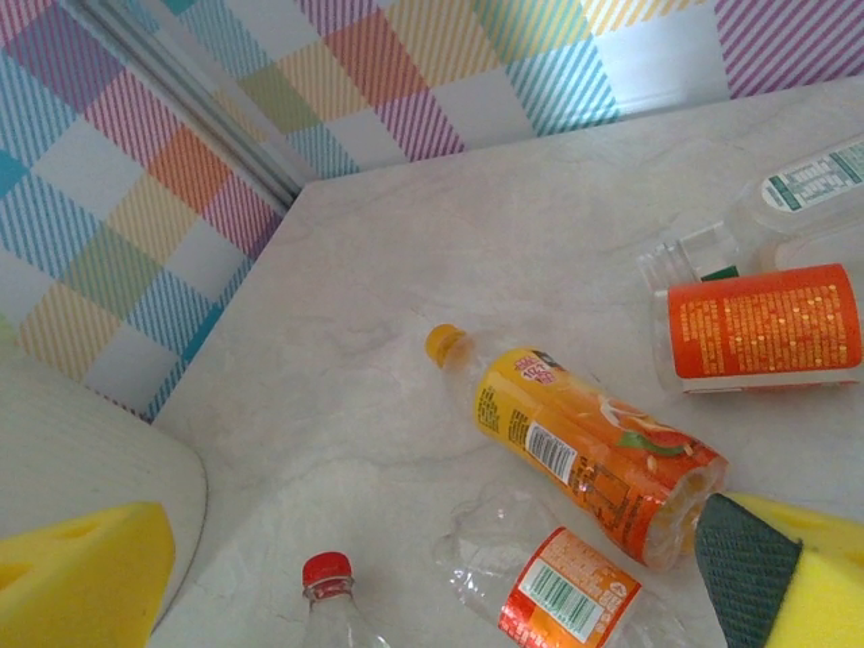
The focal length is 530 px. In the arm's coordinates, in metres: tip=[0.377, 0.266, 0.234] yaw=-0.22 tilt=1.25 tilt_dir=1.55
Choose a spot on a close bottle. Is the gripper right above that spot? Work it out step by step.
Close bottle: at (338, 624)
Going straight down, the gripper lands: below the image
Gap right in the image: about -0.175 m
Gap up in the image: about 0.041 m
Image right, in the arm's axes = (cos(yaw), sin(yaw)) = (cos(-0.22), sin(-0.22)) = (0.976, -0.218)
Image up, in the arm's axes = (-sin(yaw), cos(yaw)) = (0.218, 0.976)
Move = gap right * image right + gap up * image up = -0.175 * (0.976, -0.218) + 0.041 * (0.218, 0.976) = (-0.162, 0.078) m
Goal = tip + move = (0.377, 0.266) + (-0.162, 0.078) = (0.215, 0.344) m
Distance to move = sqrt((-0.162)^2 + 0.078^2) = 0.180 m
Lined up (within 0.02 m)? 0.180 >= 0.02, so no
